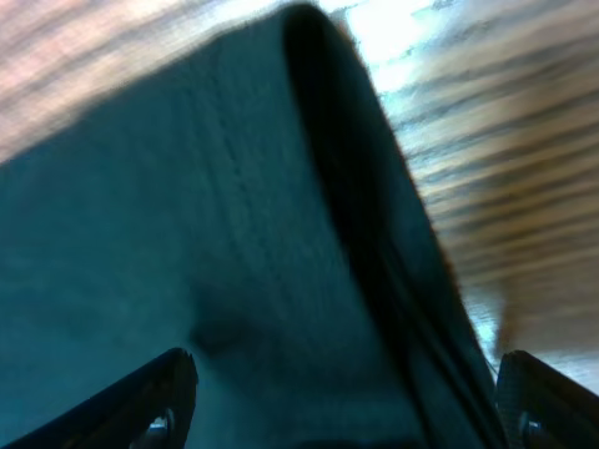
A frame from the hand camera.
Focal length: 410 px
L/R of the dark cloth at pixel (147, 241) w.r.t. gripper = left
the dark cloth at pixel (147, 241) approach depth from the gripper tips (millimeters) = 27
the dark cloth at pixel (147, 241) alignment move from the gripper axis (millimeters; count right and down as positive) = -55, -20
